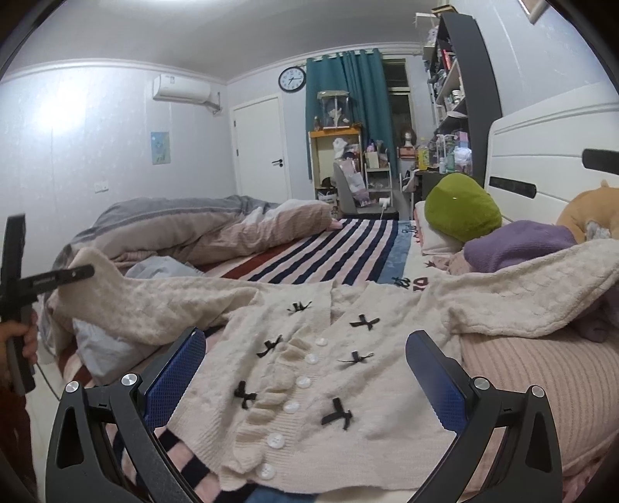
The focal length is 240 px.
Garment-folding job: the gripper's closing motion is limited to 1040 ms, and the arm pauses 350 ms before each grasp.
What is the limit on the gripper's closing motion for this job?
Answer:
1040 ms
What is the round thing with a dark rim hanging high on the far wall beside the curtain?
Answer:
It is a wall clock with a white face.
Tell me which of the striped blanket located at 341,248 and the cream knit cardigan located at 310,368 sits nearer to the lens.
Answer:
cream knit cardigan
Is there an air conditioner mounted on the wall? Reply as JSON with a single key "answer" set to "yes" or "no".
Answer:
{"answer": "yes"}
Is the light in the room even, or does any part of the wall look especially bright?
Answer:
The left wall has a bright, washed-out patch of glare, while the rest of the room is more softly lit.
